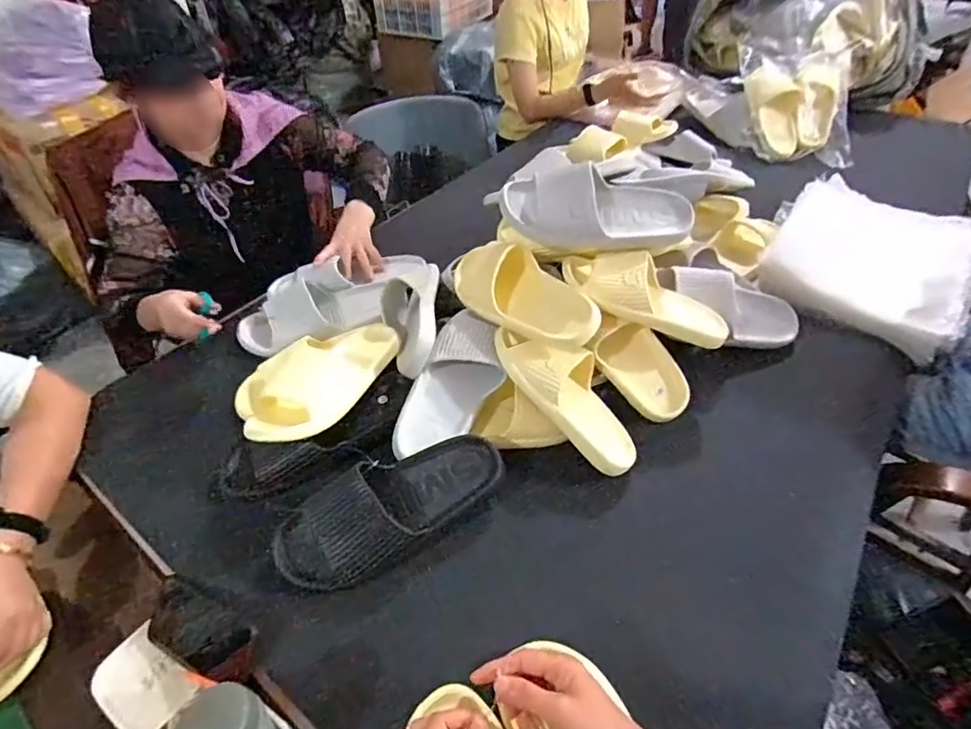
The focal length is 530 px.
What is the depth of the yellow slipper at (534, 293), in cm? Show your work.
Opposite edges: (461, 257), (589, 341)
Physical size parallel to the image plane ≈ 22.0 cm
Size in the image = √((589 - 461)² + (341 - 257)²) = 153 px
Depth = focal length × physical size / size in the image = 530 × 22.0 / 153 = 76.2 cm
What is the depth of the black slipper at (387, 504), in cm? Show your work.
Opposite edges: (283, 577), (487, 441)
Physical size parallel to the image plane ≈ 30.0 cm
Size in the image = √((487 - 283)² + (577 - 441)²) = 245 px
Depth = focal length × physical size / size in the image = 530 × 30.0 / 245 = 64.9 cm
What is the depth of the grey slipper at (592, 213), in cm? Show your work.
Opposite edges: (499, 209), (693, 209)
Physical size parallel to the image plane ≈ 26.9 cm
Size in the image = 693 - 499 = 194 px
Depth = focal length × physical size / size in the image = 530 × 26.9 / 194 = 73.5 cm
